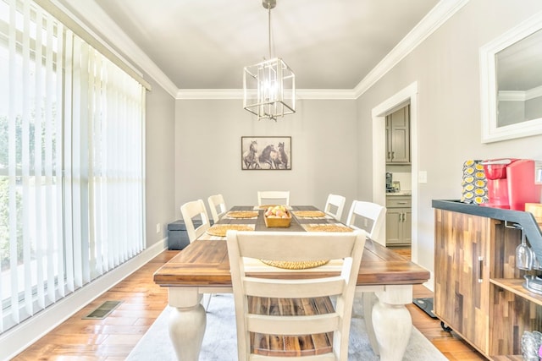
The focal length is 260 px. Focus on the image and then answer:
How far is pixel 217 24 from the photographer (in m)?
2.39

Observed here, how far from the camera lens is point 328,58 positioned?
10.1ft

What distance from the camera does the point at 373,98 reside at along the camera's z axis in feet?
11.9

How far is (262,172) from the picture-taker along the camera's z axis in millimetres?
4277

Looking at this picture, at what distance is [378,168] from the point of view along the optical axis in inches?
144

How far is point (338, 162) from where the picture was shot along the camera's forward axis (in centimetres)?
433

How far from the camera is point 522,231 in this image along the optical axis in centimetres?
123

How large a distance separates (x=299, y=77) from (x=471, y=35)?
6.94ft

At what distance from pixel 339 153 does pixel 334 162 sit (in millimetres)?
181

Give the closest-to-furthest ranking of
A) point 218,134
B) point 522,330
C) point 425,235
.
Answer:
point 522,330
point 425,235
point 218,134

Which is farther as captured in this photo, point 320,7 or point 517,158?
point 320,7

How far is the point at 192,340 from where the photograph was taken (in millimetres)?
925

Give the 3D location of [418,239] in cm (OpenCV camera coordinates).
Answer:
(148, 59, 257)

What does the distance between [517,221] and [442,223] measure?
21.8 inches

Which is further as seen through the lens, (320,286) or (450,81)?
(450,81)

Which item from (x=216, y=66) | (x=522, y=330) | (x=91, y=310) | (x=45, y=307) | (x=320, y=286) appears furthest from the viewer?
(x=216, y=66)

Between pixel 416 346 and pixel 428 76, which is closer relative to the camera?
pixel 416 346

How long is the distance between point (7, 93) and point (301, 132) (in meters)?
3.49

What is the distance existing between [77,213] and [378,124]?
11.8 feet

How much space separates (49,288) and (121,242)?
2.90 feet

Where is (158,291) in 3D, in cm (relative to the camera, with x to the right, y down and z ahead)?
(-105, 103, 239)

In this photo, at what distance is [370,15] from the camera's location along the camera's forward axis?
2.25 metres

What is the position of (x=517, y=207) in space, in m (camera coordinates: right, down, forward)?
(1.30, 0.14, 1.35)
